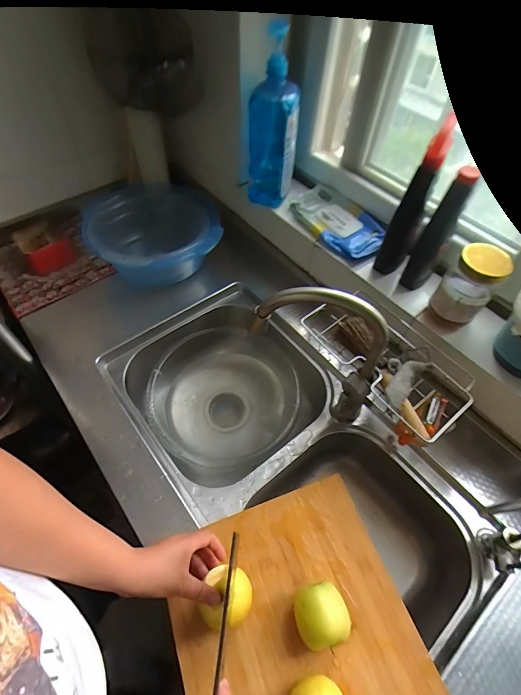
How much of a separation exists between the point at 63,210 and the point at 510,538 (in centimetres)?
111.5

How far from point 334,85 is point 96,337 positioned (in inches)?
30.64

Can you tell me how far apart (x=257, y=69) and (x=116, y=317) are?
59.5cm

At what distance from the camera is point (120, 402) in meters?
0.64

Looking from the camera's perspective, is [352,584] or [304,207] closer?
[352,584]

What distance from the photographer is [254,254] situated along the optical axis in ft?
2.99

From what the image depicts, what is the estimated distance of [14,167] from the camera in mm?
850

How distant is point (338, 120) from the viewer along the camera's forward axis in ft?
2.73

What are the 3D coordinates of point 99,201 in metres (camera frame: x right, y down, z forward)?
(-0.388, -0.352, 0.843)

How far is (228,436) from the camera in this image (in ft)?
2.60

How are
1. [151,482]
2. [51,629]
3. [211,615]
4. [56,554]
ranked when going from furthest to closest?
[151,482] → [211,615] → [56,554] → [51,629]

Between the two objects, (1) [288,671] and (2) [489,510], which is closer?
(2) [489,510]

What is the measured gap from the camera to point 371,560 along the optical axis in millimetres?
499

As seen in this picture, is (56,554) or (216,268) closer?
(56,554)

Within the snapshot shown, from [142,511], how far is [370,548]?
1.149 ft

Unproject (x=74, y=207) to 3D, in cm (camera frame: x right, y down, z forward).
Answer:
(-46.4, -35.1, 87.6)

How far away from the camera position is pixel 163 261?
73.3cm

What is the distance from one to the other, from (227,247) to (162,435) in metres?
0.51

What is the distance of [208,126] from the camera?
0.94 metres

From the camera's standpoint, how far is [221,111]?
940mm

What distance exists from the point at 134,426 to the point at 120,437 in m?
0.03

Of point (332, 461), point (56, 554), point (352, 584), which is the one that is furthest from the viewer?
point (332, 461)

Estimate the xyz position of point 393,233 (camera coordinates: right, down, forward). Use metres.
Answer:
(0.230, -0.197, 0.603)
